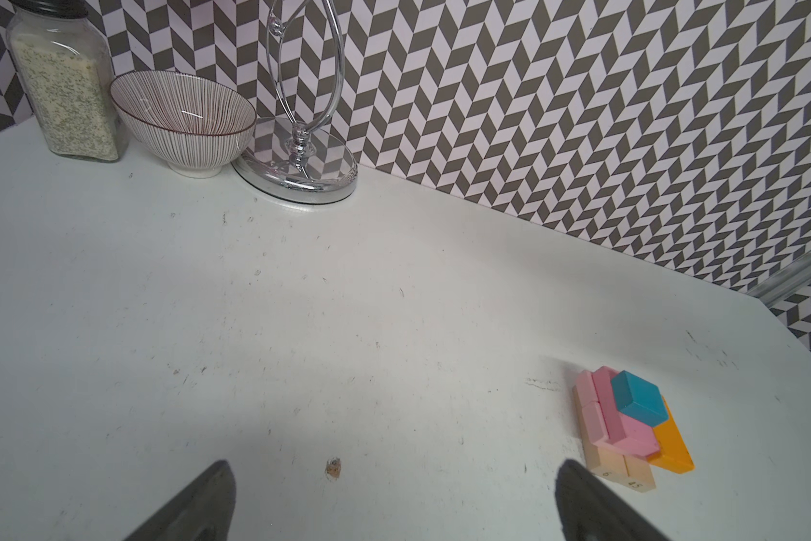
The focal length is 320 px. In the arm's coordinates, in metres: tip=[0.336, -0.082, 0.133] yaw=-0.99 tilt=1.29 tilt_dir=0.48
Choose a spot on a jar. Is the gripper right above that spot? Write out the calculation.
Jar: pixel (64, 85)
Going straight down, the gripper lands: below the image
Offset right in the image ≈ -0.246 m
Offset up in the image ≈ 0.255 m
Image right, in the arm's axes = (cos(yaw), sin(yaw)) = (cos(-0.99), sin(-0.99)) = (0.549, -0.836)
Image up, in the arm's axes = (-sin(yaw), cos(yaw)) = (0.836, 0.549)
Move = offset right · image right + offset up · image up = -0.246 · (0.549, -0.836) + 0.255 · (0.836, 0.549) = (0.078, 0.346) m
New position = tip + move = (0.336, -0.082) + (0.078, 0.346) = (0.414, 0.264) m
Distance to move = √(0.078² + 0.346²) = 0.355 m
Lined up (within 0.02 m)? 0.355 ≥ 0.02, so no
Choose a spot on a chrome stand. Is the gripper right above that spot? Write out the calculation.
Chrome stand: pixel (295, 171)
Going straight down, the gripper lands: below the image
Offset right in the image ≈ -0.073 m
Offset up in the image ≈ 0.306 m
Image right, in the arm's axes = (cos(yaw), sin(yaw)) = (cos(-0.99), sin(-0.99)) = (0.549, -0.836)
Image up, in the arm's axes = (-sin(yaw), cos(yaw)) = (0.836, 0.549)
Move = offset right · image right + offset up · image up = -0.073 · (0.549, -0.836) + 0.306 · (0.836, 0.549) = (0.216, 0.229) m
New position = tip + move = (0.336, -0.082) + (0.216, 0.229) = (0.552, 0.147) m
Distance to move = √(0.216² + 0.229²) = 0.315 m
Lined up (within 0.02 m)? 0.315 ≥ 0.02, so no
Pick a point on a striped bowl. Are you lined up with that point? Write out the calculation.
Striped bowl: pixel (185, 120)
Going straight down, the gripper lands: below the image
Offset right in the image ≈ -0.196 m
Offset up in the image ≈ 0.334 m
Image right, in the arm's axes = (cos(yaw), sin(yaw)) = (cos(-0.99), sin(-0.99)) = (0.549, -0.836)
Image up, in the arm's axes = (-sin(yaw), cos(yaw)) = (0.836, 0.549)
Move = offset right · image right + offset up · image up = -0.196 · (0.549, -0.836) + 0.334 · (0.836, 0.549) = (0.172, 0.347) m
New position = tip + move = (0.336, -0.082) + (0.172, 0.347) = (0.508, 0.265) m
Distance to move = √(0.172² + 0.347²) = 0.387 m
Lined up (within 0.02 m)? 0.387 ≥ 0.02, so no
